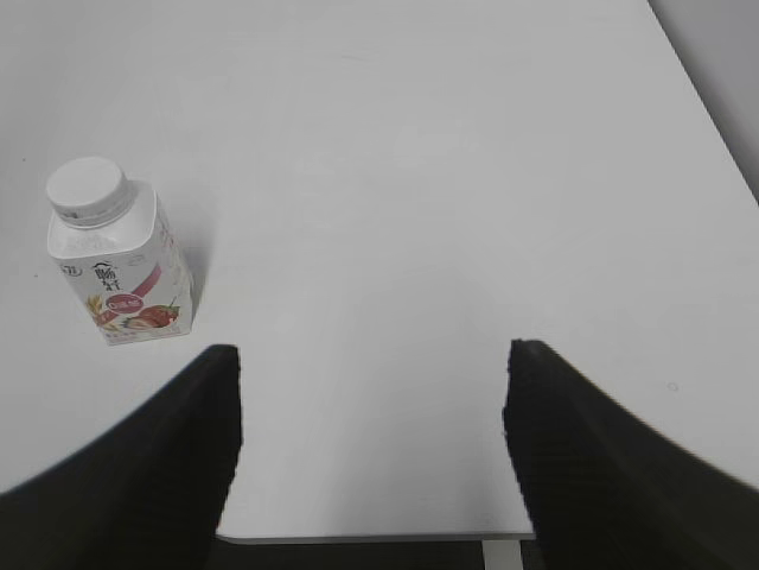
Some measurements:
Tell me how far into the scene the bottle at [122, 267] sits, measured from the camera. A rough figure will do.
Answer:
The camera is 32 centimetres from the bottle at [122, 267].
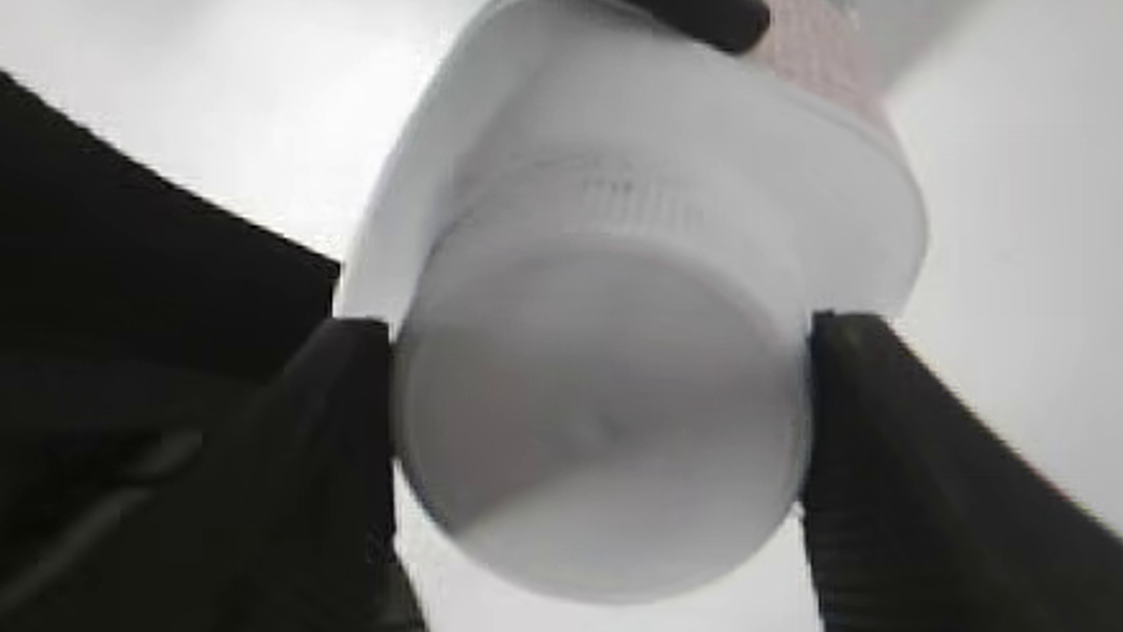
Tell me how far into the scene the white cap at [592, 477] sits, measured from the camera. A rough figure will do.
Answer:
The camera is 11 centimetres from the white cap at [592, 477].
